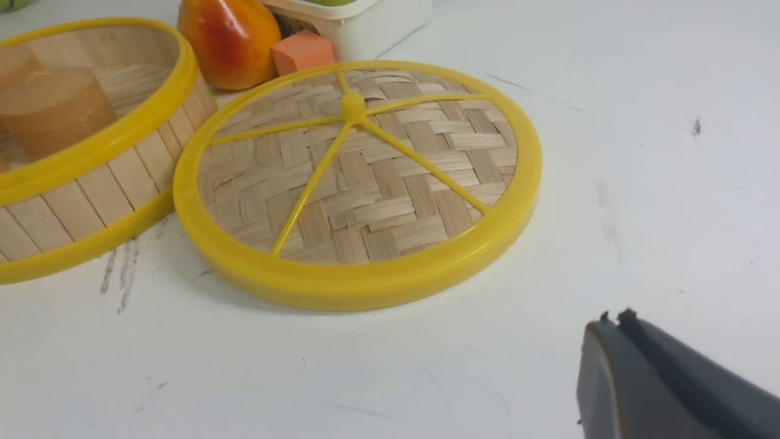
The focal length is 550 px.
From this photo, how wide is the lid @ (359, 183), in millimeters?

Looks like 208mm.

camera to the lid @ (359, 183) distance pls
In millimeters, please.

The depth is 298mm.

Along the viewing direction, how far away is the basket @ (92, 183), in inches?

About 12.6in from the camera.

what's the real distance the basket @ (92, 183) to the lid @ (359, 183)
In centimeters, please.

15.6cm

